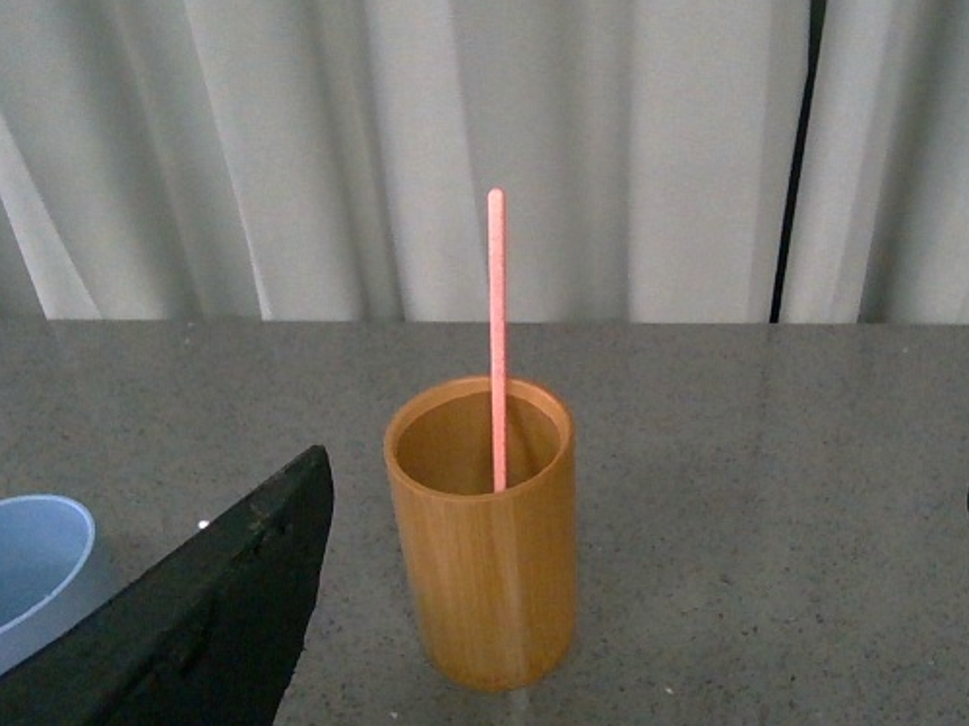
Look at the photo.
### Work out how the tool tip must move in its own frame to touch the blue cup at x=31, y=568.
Left: 25.1 centimetres, down: 20.7 centimetres, forward: 15.8 centimetres

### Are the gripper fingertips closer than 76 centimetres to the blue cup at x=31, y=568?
Yes

